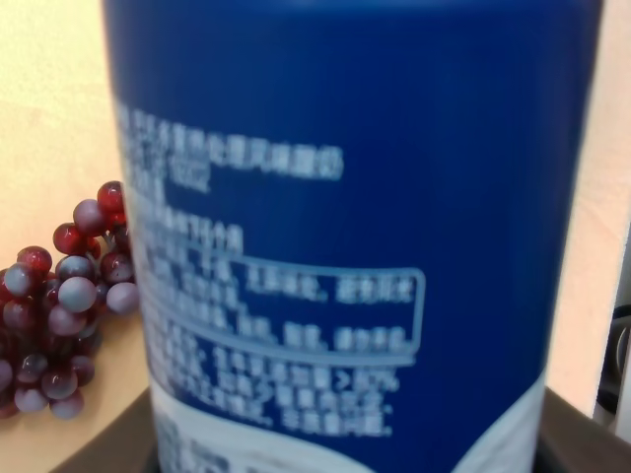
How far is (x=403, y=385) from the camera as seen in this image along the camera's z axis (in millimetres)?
64

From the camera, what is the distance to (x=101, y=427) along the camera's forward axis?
355mm

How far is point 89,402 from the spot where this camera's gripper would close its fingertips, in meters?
0.28

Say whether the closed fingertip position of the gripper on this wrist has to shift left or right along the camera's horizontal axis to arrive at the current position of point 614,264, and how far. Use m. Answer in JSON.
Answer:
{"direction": "right", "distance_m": 0.164}

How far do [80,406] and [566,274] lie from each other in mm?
285

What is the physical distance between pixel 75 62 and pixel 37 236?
0.397 ft

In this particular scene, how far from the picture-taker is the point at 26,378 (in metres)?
0.32

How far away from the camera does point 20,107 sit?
40.7 cm

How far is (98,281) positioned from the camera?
33.0cm

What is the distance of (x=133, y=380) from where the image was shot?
359mm

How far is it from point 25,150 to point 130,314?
135mm

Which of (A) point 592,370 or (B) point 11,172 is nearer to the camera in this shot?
(A) point 592,370

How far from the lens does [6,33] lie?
1.382 ft

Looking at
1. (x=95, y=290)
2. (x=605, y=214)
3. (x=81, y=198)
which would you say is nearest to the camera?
(x=95, y=290)

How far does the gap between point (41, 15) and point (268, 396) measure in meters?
0.44

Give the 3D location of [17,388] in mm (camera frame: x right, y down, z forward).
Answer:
(-163, 82, 328)

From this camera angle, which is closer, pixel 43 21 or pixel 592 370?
pixel 592 370

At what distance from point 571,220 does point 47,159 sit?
0.33m

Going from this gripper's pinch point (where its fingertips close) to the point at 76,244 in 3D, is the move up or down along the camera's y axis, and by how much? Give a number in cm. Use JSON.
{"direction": "up", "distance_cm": 2.4}

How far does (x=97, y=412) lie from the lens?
0.36 metres

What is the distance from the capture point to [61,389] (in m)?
0.33

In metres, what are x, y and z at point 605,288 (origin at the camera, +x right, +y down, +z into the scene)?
(0.162, 0.029, 0.342)

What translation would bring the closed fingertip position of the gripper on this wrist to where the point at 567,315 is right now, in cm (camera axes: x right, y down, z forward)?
(13.6, 1.6, 22.1)

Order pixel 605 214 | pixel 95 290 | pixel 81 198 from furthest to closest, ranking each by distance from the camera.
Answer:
pixel 81 198 > pixel 605 214 > pixel 95 290

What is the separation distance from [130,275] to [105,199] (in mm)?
44

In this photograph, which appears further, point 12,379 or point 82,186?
point 82,186

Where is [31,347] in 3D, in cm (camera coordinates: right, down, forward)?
(-15.5, 5.9, 32.7)
